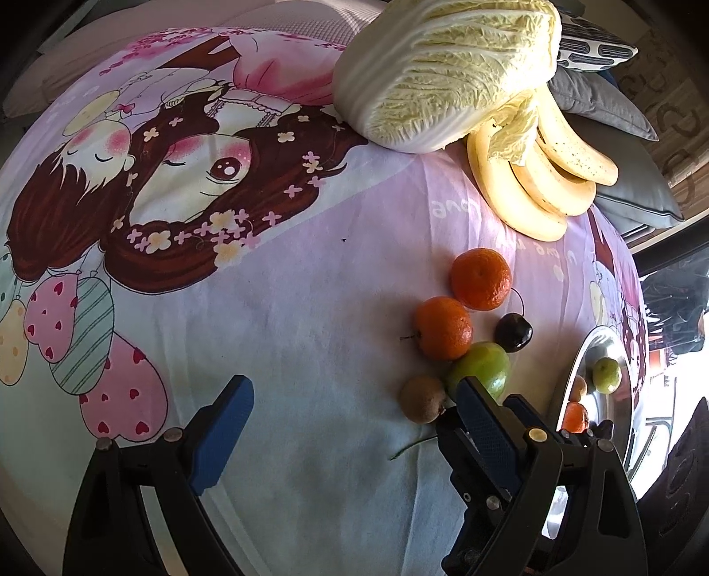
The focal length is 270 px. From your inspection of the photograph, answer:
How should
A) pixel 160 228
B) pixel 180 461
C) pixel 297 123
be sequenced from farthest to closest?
1. pixel 297 123
2. pixel 160 228
3. pixel 180 461

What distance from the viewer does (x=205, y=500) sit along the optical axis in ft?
0.326

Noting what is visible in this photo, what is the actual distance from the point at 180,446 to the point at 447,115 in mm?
204

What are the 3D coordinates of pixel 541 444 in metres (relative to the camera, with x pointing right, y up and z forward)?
(0.058, -0.043, 0.061)

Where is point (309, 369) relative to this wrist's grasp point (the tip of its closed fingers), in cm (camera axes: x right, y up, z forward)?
(-2.2, 0.2, 0.4)

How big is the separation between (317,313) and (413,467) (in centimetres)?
10.6

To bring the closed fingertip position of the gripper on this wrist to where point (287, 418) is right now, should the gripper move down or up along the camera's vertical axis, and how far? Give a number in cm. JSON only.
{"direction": "down", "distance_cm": 2.2}

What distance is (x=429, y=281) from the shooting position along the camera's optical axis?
0.165 meters

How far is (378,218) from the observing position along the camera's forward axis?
6.52 inches

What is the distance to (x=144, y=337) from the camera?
4.42 inches

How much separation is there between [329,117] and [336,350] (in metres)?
0.181

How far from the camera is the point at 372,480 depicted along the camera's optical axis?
12.8cm

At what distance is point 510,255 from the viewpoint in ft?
0.648

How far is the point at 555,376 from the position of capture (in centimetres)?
18.3

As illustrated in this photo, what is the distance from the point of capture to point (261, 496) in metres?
0.110

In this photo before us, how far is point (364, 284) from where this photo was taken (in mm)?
153

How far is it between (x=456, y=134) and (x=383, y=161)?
5.9 centimetres

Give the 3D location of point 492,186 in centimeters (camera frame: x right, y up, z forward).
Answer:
(11.3, 9.5, 18.4)

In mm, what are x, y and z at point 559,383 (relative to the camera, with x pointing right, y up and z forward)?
(182, -69, 182)

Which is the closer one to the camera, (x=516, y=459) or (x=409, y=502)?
(x=516, y=459)

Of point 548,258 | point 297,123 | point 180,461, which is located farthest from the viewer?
point 548,258

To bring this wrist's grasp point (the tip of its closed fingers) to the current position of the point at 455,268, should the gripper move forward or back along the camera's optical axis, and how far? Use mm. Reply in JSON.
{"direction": "forward", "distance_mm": 29}

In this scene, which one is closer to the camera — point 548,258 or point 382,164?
point 382,164

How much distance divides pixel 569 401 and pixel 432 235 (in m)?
0.192

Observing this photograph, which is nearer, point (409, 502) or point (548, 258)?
point (409, 502)

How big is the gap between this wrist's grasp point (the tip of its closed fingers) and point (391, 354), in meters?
0.029

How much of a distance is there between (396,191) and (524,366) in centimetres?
16.2
